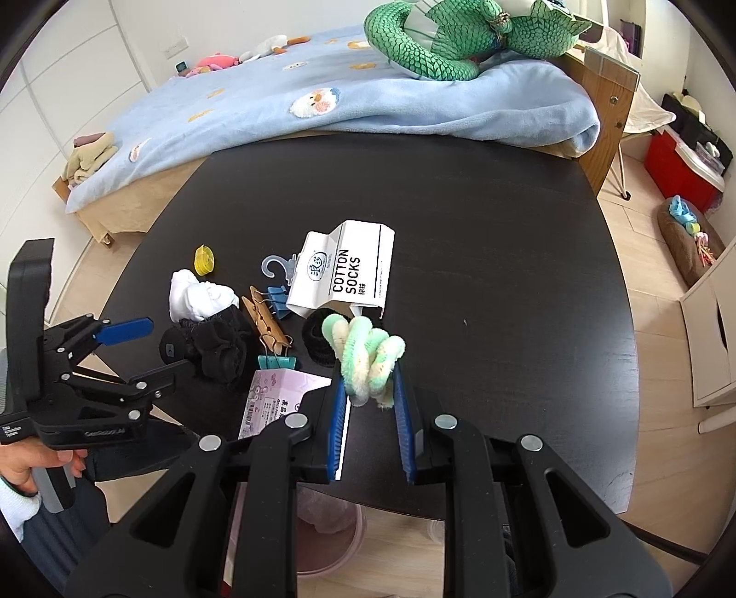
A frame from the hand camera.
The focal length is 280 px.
Which has the larger depth value, pixel (212, 113) or pixel (554, 343)?
pixel (212, 113)
Which has the larger depth value, pixel (333, 135) or pixel (580, 306)?
pixel (333, 135)
Which has the larger depth value, pixel (223, 324) or pixel (497, 172)?
pixel (497, 172)
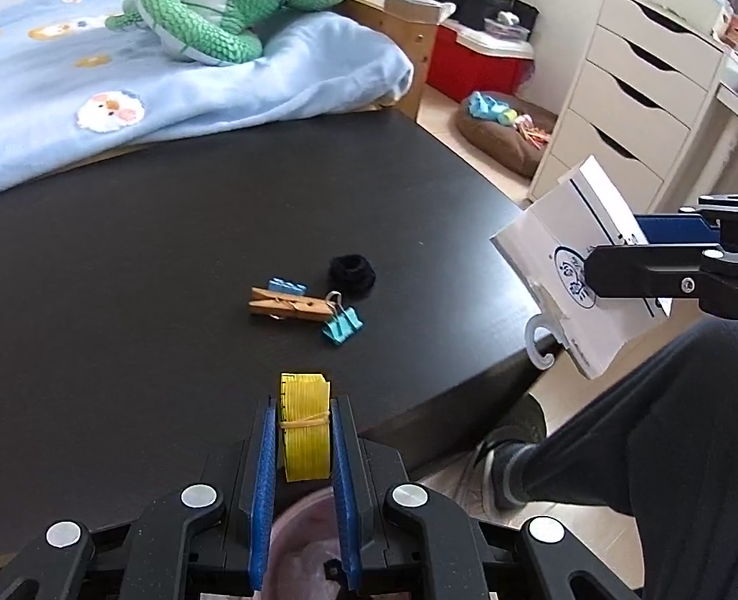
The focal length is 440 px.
Which has the larger depth value, pixel (373, 317) or pixel (480, 459)?
pixel (480, 459)
Which has the larger depth value, pixel (66, 183) or pixel (139, 437)?
pixel (66, 183)
Which has the larger depth value, pixel (306, 23) or pixel (566, 84)?
pixel (566, 84)
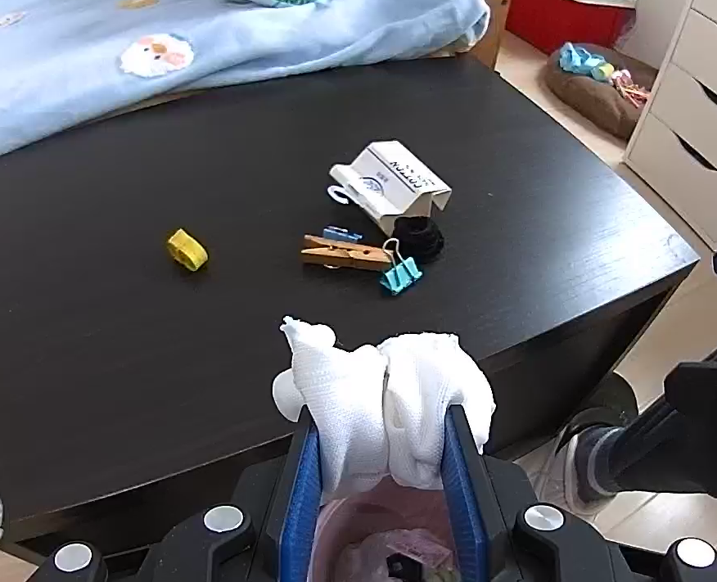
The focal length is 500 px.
Which has the larger depth value, pixel (187, 342) or pixel (145, 155)?
pixel (145, 155)
Which has the larger depth value, pixel (651, 2) or pixel (125, 220)?
pixel (651, 2)
Which has the larger depth value, pixel (412, 447) or pixel (611, 353)?
pixel (611, 353)
